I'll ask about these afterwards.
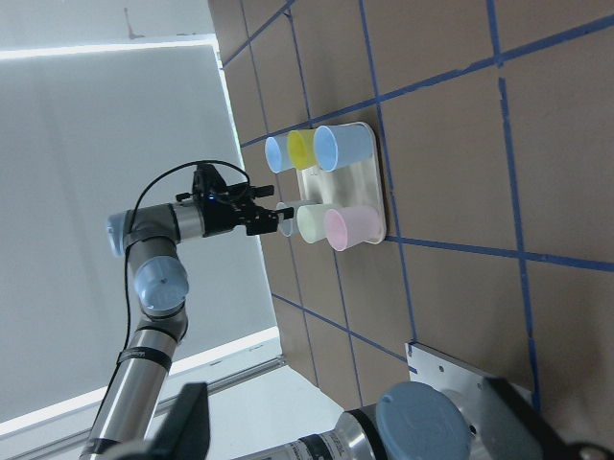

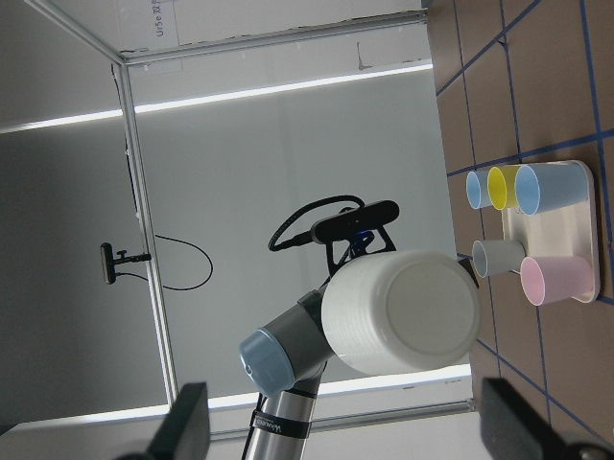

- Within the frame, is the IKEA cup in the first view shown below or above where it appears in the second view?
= above
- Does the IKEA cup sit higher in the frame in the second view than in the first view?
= no
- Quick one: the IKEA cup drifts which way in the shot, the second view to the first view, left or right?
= left
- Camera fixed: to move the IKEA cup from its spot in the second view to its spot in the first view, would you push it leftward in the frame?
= yes
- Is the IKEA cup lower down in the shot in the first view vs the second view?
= no
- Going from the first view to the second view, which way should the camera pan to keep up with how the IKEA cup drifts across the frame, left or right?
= right
